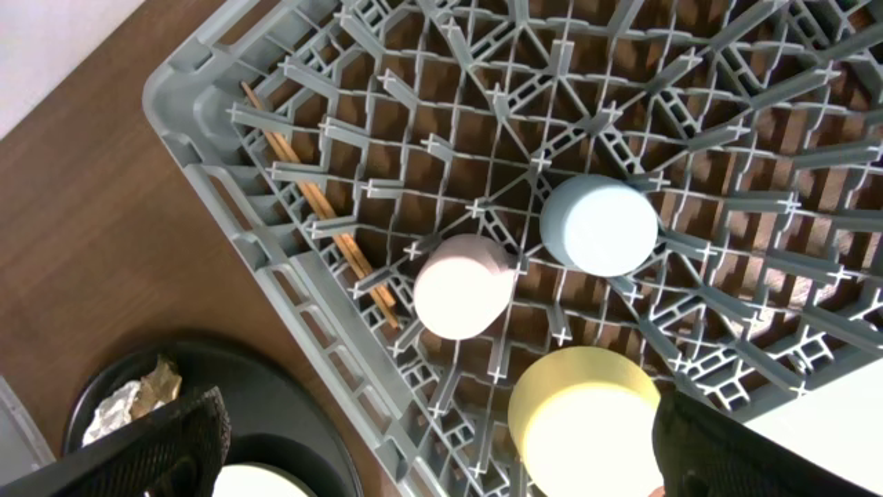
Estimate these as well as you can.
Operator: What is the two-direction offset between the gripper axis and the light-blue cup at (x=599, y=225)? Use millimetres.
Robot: Right: 99 mm, down: 31 mm.
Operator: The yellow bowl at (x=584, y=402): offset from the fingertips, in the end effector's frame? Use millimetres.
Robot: Right: 100 mm, down: 152 mm, forward: 163 mm.
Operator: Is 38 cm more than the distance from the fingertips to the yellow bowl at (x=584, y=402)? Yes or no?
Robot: Yes.
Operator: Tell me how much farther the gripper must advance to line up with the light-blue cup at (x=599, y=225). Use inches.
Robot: Around 7.3 in.
